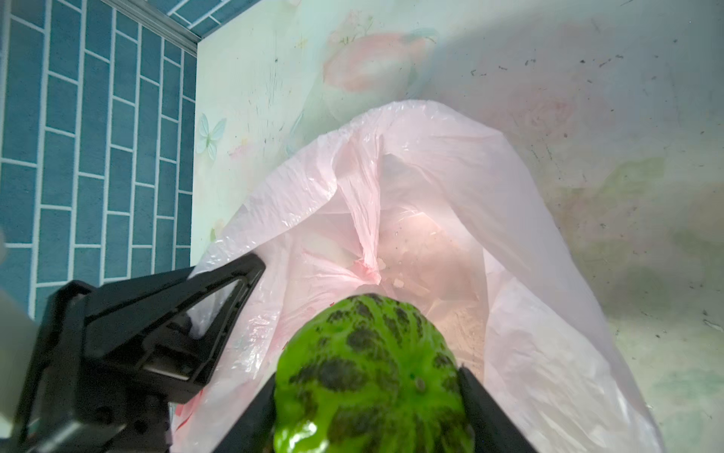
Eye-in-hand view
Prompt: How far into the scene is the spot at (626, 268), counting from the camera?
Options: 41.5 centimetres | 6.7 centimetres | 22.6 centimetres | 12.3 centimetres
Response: 22.6 centimetres

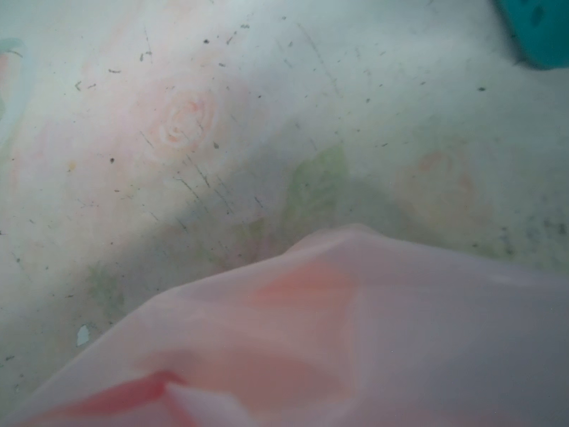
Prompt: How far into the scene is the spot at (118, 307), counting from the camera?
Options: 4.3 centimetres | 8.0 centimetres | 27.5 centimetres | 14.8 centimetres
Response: 14.8 centimetres

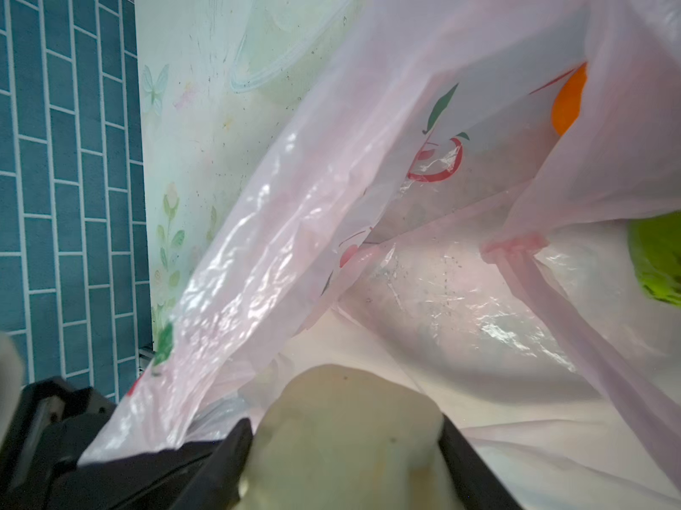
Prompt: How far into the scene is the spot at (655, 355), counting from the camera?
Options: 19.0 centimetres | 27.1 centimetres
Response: 19.0 centimetres

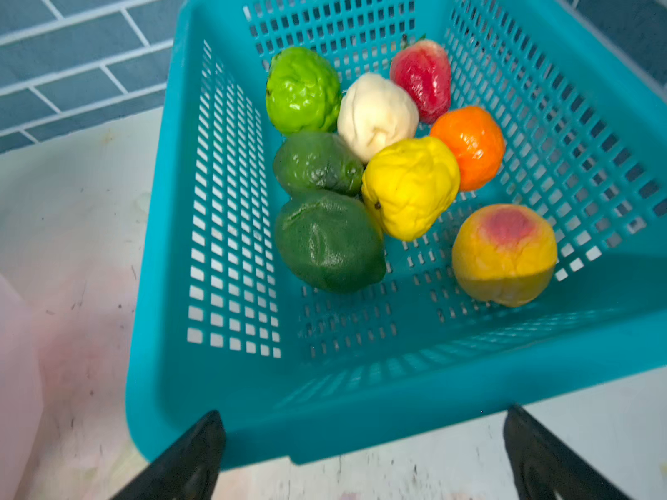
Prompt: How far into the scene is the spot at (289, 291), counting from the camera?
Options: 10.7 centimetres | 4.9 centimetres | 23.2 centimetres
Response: 23.2 centimetres

